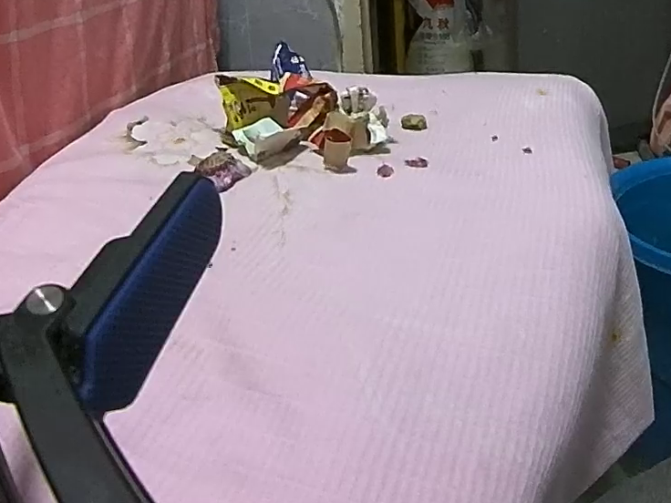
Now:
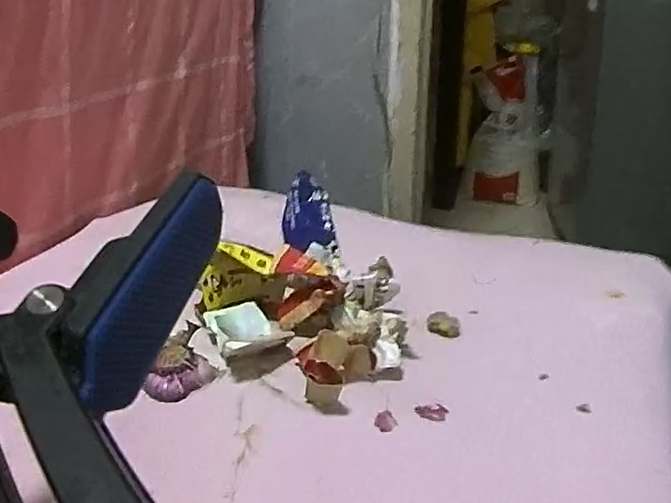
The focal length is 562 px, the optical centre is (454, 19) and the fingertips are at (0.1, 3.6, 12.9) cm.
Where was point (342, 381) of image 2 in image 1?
[349, 143]
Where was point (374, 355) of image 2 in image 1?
[368, 133]
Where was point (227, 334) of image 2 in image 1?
[254, 141]
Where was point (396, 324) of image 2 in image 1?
[380, 113]
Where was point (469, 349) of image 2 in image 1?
[436, 132]
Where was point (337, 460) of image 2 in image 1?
[354, 201]
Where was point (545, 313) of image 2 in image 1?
[489, 106]
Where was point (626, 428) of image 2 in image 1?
[560, 158]
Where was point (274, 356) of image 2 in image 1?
[293, 150]
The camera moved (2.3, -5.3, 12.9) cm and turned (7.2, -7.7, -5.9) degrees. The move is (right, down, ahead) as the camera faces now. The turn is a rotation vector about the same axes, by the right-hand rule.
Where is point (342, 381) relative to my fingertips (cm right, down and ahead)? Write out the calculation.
Match in image 1: (349, 143)
Lens distortion: too large to triangulate
Estimated depth ~ 22.6 cm
Right of the camera ~ -5.4 cm
Down from the camera ~ 17.5 cm
Offset = (right, down, depth) - fingertips = (-5.4, 17.5, 22.6) - (0.1, 3.6, 12.9) = (-5.5, 13.9, 9.7) cm
Between the fingers? no
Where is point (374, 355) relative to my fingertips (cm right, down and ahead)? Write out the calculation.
Match in image 1: (368, 133)
Lens distortion: too large to triangulate
Estimated depth ~ 25.6 cm
Right of the camera ~ -4.2 cm
Down from the camera ~ 17.8 cm
Offset = (right, down, depth) - fingertips = (-4.2, 17.8, 25.6) - (0.1, 3.6, 12.9) = (-4.3, 14.2, 12.7) cm
Between the fingers? no
